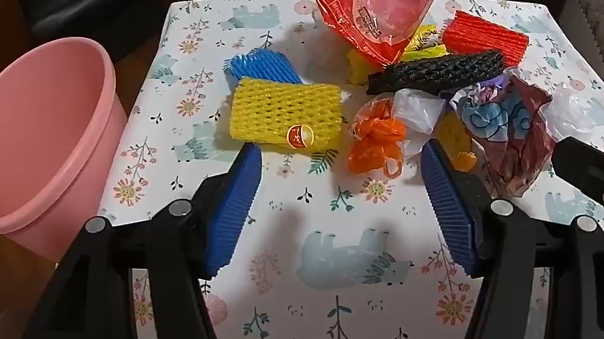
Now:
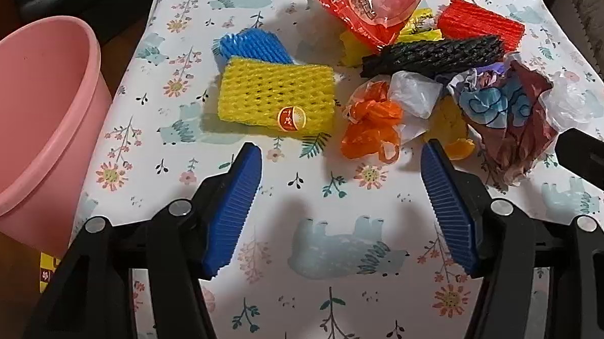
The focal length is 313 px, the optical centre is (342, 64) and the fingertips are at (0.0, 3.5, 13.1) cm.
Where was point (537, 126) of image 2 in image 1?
[537, 139]
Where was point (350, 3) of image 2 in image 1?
[355, 22]
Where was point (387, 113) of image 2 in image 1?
[390, 130]
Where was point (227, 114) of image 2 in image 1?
[238, 133]
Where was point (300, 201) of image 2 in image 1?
[308, 214]
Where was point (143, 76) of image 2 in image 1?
[157, 97]
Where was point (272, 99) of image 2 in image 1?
[281, 117]
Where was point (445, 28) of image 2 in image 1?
[450, 43]
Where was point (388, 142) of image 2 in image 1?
[391, 158]
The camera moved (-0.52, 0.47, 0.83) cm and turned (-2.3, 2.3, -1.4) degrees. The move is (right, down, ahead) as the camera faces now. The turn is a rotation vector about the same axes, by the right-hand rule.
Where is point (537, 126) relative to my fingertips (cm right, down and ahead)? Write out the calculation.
Same point in image 1: (537, 139)
Lens distortion: large, but it mostly cancels out here
Corrected for the turn = (537, 139) rotated by (2.3, -2.3, 1.4) degrees = (517, 129)
Disparity in x = 517 − 537 = -20 px
Pixels from centre = 517 − 342 = 175 px
Depth = (focal length × move right − pixels from centre × move ahead) / disparity = (313 × (-0.52) − 175 × 0.83) / (-20) = (-162.76 − 145.25) / (-20) = -308.01 / (-20) = 15.4 cm
Right of the camera ≈ 11.4 cm
Down from the camera ≈ 3.6 cm
From the fingertips = (right, down, depth) − fingertips = (11.4, 3.6, 15.4) − (0.0, 3.5, 13.1) = (11.4, 0.1, 2.3) cm
Would the fingertips close on that exact spot? no
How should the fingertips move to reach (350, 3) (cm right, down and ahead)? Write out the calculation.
Same point in image 1: (355, 22)
Lens distortion: small
Corrected for the turn = (355, 22) rotated by (2.3, -2.3, 1.4) degrees = (344, 9)
Disparity in x = 344 − 350 = -6 px, too small to triangulate
Depth ≈ 24.4 cm
Right of the camera = (x − centre x) × depth / focal length = (350 − 342) × 24.4 / 313 = 0.6 cm
Down from the camera = (y − centre y) × depth / focal length = (3 − 64) × 24.4 / 313 = -4.8 cm
From the fingertips = (right, down, depth) − fingertips = (0.6, -4.8, 24.4) − (0.0, 3.5, 13.1) = (0.6, -8.3, 11.3) cm
Would the fingertips close on that exact spot? no
